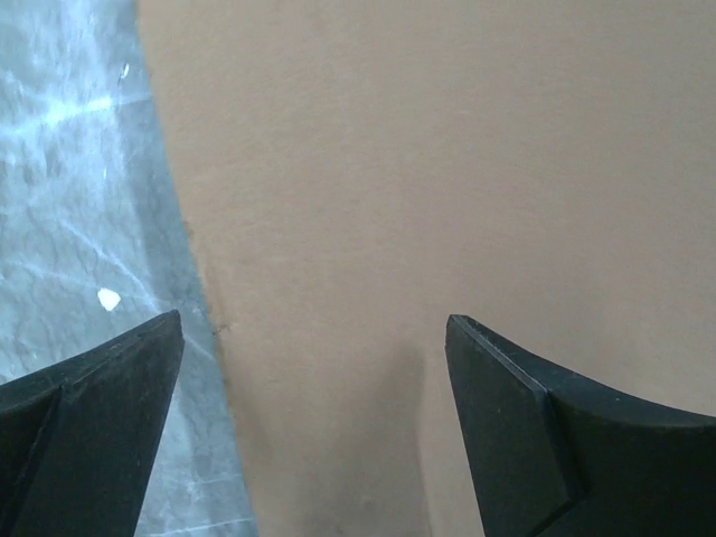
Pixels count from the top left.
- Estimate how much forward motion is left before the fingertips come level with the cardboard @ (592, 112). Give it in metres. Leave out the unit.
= 0.07
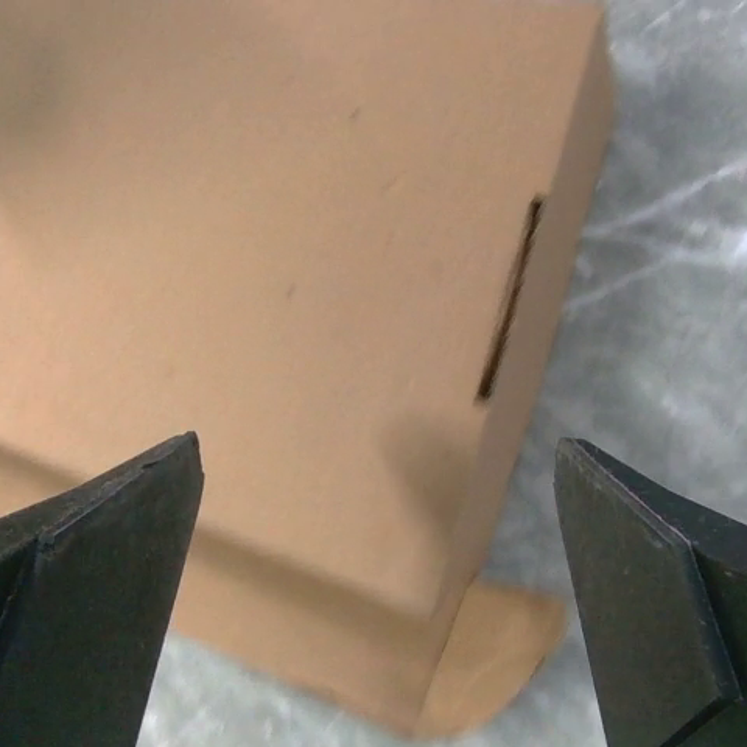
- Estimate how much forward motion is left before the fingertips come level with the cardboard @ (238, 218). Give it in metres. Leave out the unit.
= 0.10
